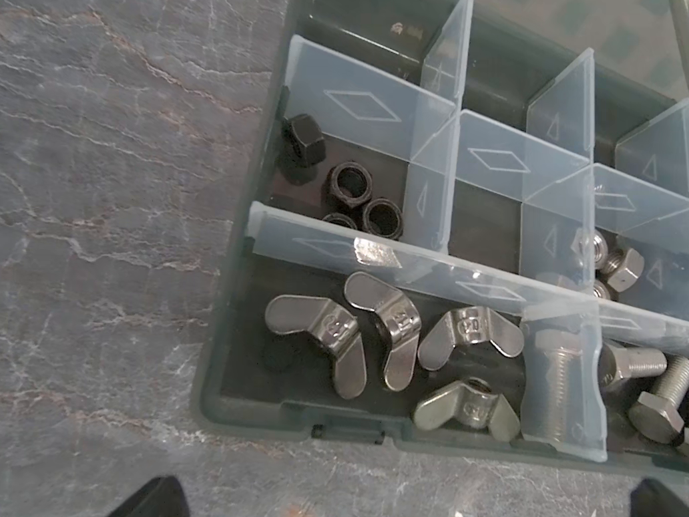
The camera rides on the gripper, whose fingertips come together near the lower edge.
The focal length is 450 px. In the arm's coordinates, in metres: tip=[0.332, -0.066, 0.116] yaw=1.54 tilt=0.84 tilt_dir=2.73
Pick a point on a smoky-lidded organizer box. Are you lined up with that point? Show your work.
Smoky-lidded organizer box: at (497, 62)
Going straight down, the gripper lands at: (297, 453)
Error right in the image ≈ 0.095 m
Error up in the image ≈ 0.190 m
Image right, in the arm's axes = (cos(yaw), sin(yaw)) = (cos(1.54), sin(1.54)) = (0.031, 1.000)
Image up, in the arm's axes = (-sin(yaw), cos(yaw)) = (-1.000, 0.031)
Move = error right · image right + error up · image up = 0.095 · (0.031, 1.000) + 0.190 · (-1.000, 0.031) = (-0.187, 0.101) m
Goal = tip + move = (0.332, -0.066) + (-0.187, 0.101) = (0.145, 0.035) m
Length of the move = √((-0.187)² + 0.101²) = 0.213 m
Lined up (within 0.02 m)? 0.213 ≥ 0.02, so no
